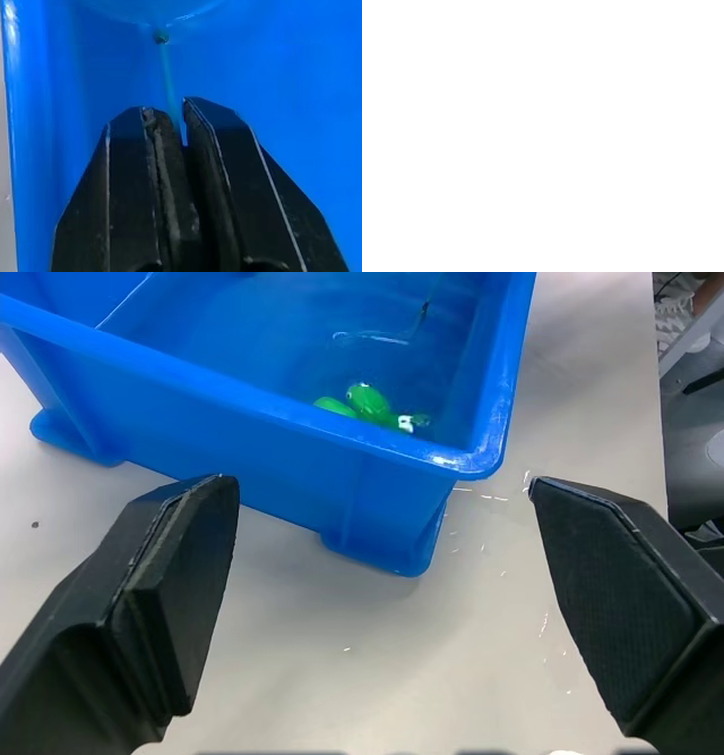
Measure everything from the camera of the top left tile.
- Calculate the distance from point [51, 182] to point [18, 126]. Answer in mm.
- 15 mm.
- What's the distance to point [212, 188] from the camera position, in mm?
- 68 mm.
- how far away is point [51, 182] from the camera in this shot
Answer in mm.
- 101 mm.
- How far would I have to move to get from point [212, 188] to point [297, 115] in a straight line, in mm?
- 110 mm.
